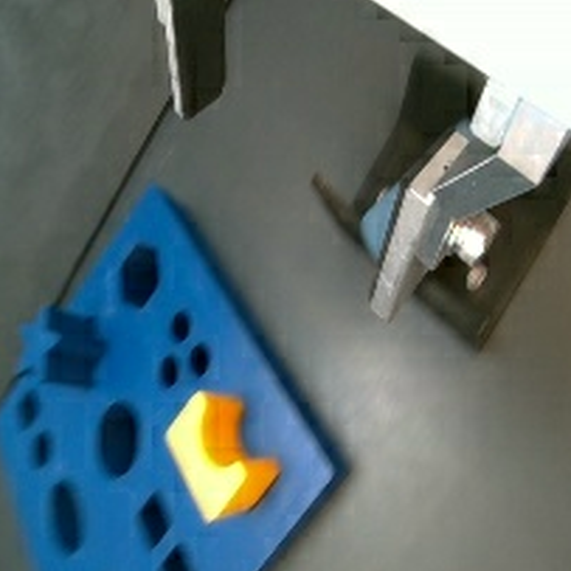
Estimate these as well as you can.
### Going by depth from the camera, is the point at x=113, y=308 the nearer one relative to the point at x=406, y=271?
Nope.

### Please tell me the depth of the point at x=538, y=262 as seen from the camera.
29.8 centimetres.

### At what distance from the camera does the point at x=226, y=417 appear?
28.2 centimetres.

### Checking: how far is the point at x=513, y=257 from my camera right now?
29.8 centimetres.

